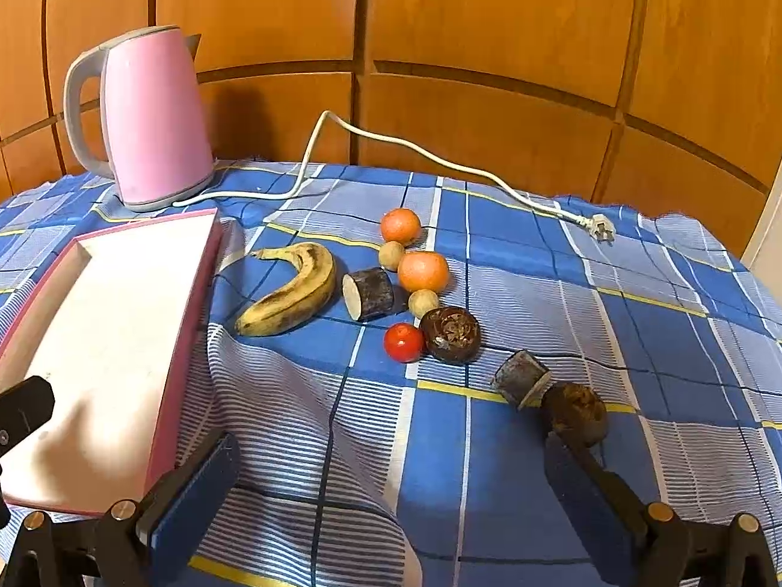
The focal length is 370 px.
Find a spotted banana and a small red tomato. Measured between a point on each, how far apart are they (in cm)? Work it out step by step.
Spotted banana: pixel (294, 290), depth ≈ 25.7 cm
Small red tomato: pixel (403, 342), depth ≈ 23.6 cm
Difference in the image plane ≈ 8.5 cm
Depth difference = 25.7 − 23.6 = 2.1 cm
Total distance = √(difference in the image plane² + depth difference²) = √(8.5² + 2.1²) = 8.8 cm
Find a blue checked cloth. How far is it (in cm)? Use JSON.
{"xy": [520, 474], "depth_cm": 18.8}
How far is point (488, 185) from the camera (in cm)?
48.2
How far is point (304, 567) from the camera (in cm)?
13.1
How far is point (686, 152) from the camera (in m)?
0.406
